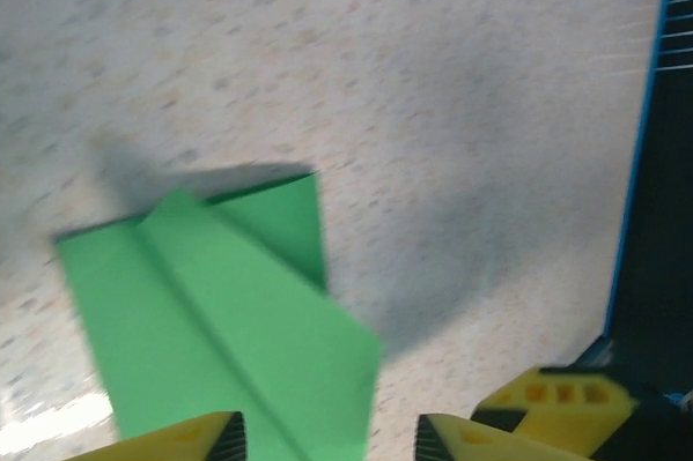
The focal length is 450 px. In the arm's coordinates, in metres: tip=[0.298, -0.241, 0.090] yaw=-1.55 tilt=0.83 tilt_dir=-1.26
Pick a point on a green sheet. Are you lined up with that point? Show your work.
Green sheet: at (209, 315)
Where the gripper would land if it went straight down: (153, 330)
Gap right in the image: about 0.013 m
Gap up in the image: about 0.005 m
Image right, in the arm's axes = (cos(yaw), sin(yaw)) = (cos(-1.55), sin(-1.55)) = (0.021, -1.000)
Image up, in the arm's axes = (-sin(yaw), cos(yaw)) = (1.000, 0.021)
Move = gap right * image right + gap up * image up = 0.013 * (0.021, -1.000) + 0.005 * (1.000, 0.021) = (0.005, -0.013) m
New position = tip + move = (0.298, -0.241) + (0.005, -0.013) = (0.303, -0.254) m
Distance to move = sqrt(0.005^2 + (-0.013)^2) = 0.014 m
Lined up (within 0.02 m)? 0.014 < 0.02, so yes
